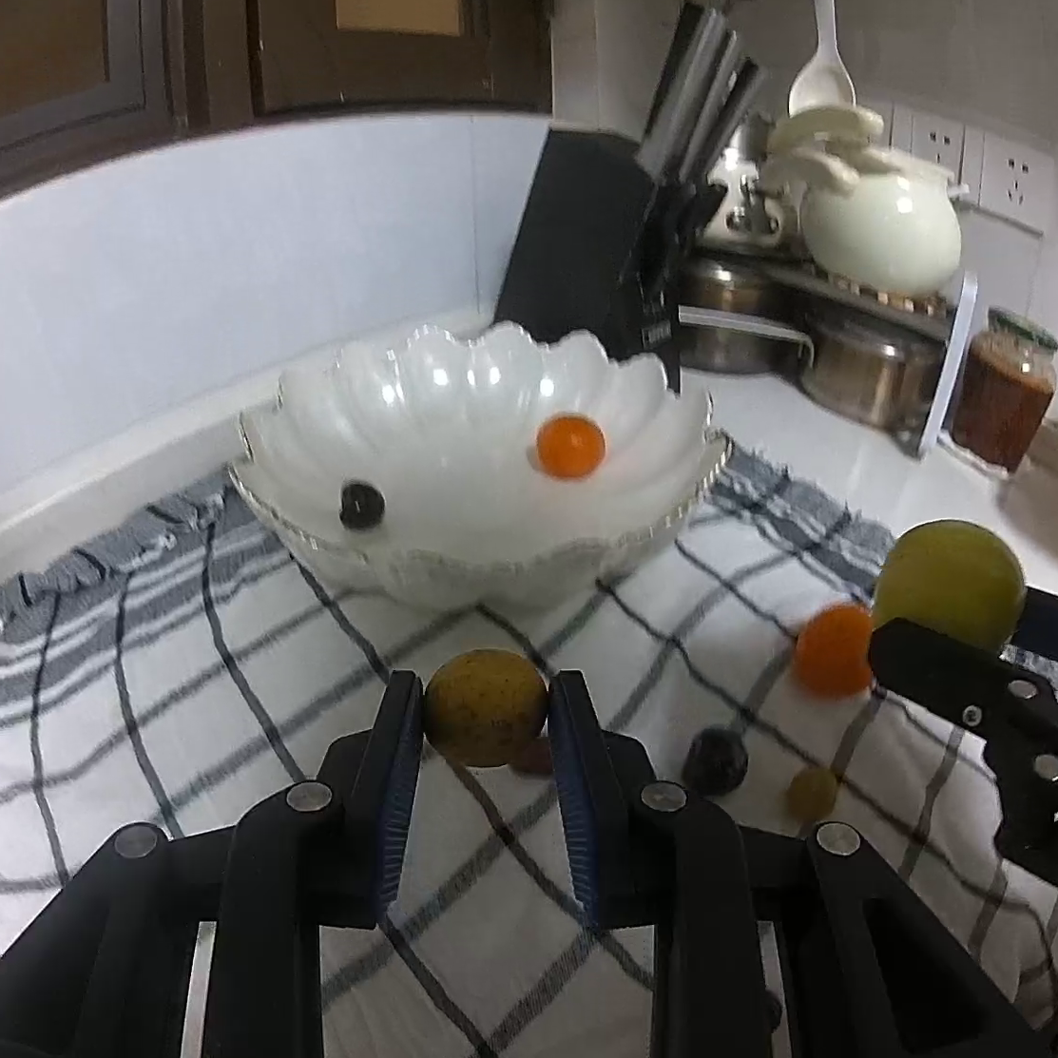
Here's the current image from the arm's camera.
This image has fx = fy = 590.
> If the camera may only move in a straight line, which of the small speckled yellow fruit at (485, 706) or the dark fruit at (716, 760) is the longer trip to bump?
the dark fruit
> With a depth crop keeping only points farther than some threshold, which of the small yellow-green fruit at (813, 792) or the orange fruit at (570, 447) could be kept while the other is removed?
the orange fruit
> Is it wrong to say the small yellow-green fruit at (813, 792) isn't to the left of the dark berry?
no
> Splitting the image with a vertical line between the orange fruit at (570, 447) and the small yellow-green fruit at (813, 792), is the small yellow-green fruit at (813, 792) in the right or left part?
right
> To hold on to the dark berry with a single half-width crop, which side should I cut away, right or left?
right
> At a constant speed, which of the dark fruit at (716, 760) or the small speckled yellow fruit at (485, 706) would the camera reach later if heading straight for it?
the dark fruit
